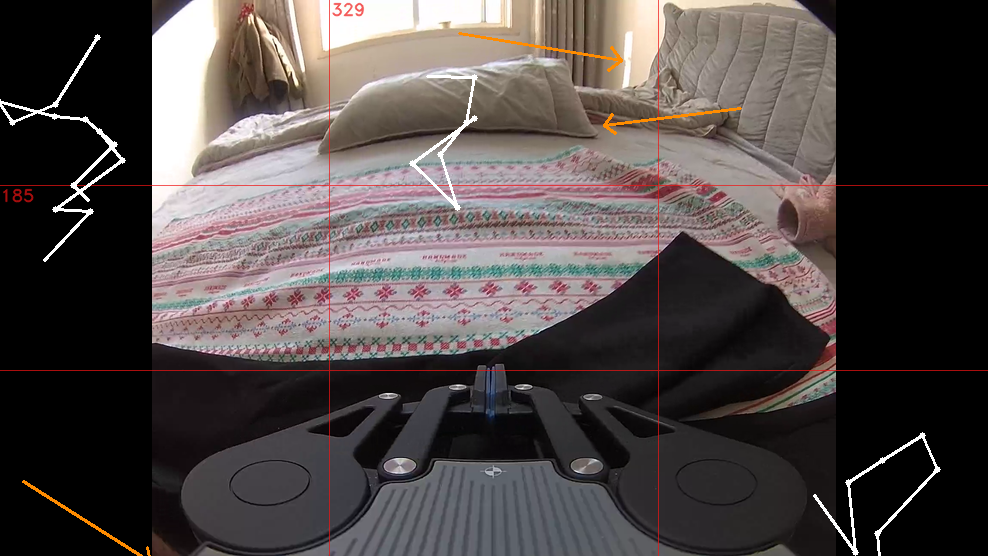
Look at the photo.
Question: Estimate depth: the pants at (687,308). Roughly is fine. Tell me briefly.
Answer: Somewhere near 9 inches.

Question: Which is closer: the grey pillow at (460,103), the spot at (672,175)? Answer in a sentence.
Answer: The spot at (672,175) is nearer the lens.

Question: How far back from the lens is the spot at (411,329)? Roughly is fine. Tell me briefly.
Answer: Estimated at 8 inches.

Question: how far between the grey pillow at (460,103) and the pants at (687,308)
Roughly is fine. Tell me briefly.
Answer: ~25 inches

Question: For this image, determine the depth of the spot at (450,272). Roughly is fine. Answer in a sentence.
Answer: The depth is 10 inches.

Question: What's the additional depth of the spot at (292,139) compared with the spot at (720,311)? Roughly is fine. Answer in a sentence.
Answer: It's 22 inches farther away.

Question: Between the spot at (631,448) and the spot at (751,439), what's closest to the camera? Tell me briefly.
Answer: The spot at (631,448), I think.

